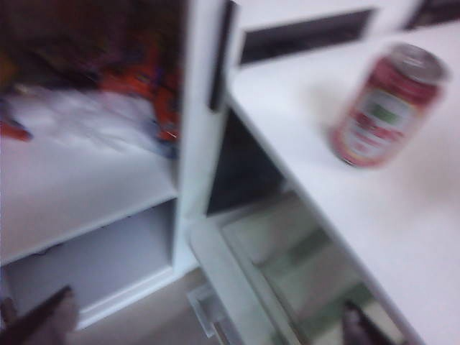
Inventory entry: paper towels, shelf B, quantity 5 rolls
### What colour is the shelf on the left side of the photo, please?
White

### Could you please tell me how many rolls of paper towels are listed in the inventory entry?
The entry lists 5 rolls of paper towels.

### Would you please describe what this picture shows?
A slightly blurry view shows a red drink can on a white counter, with an open drawer below it and a white shelf holding a crumpled whitish item and some orange objects to the left.

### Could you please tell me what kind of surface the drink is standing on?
A white countertop

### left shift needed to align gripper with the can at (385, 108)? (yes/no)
no

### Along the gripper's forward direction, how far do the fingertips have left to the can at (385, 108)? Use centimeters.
21.8 centimetres

